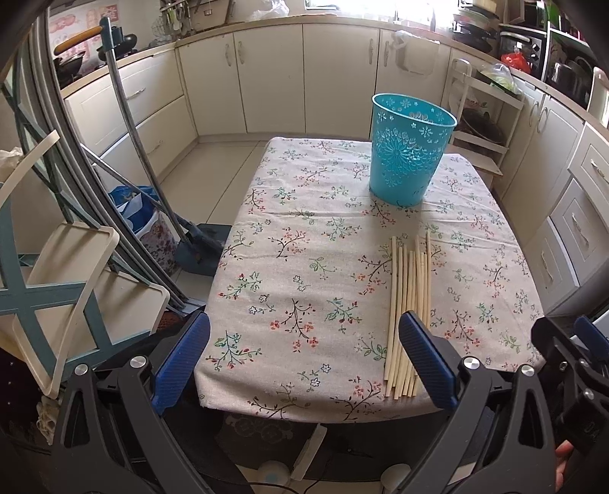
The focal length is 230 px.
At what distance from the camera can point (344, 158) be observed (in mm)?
452

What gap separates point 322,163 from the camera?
43.9 cm

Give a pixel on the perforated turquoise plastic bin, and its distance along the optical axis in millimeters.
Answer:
(409, 151), 277 millimeters

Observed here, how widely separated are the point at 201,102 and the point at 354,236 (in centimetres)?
140.7

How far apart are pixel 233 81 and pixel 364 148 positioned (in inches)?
41.53

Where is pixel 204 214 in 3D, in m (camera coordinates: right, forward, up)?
(-0.451, 1.002, 0.149)

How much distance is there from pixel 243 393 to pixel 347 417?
109mm

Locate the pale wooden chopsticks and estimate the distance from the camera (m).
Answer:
(410, 291), 0.264 m

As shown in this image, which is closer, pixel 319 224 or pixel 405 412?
pixel 405 412

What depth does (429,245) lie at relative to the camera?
0.308 meters

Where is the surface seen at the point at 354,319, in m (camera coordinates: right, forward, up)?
(0.057, 0.248, -0.080)

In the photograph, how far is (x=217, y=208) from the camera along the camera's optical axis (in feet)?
3.355

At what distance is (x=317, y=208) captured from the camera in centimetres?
36.0

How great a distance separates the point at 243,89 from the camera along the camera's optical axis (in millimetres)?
1081

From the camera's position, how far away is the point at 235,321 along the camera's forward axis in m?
0.244

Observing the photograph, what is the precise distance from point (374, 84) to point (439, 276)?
1.118 metres

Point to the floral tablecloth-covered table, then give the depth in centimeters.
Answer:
(304, 274), 28.7 centimeters

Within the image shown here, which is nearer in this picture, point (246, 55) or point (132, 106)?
point (132, 106)

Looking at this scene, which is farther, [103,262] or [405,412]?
[103,262]

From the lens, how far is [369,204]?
0.366 meters
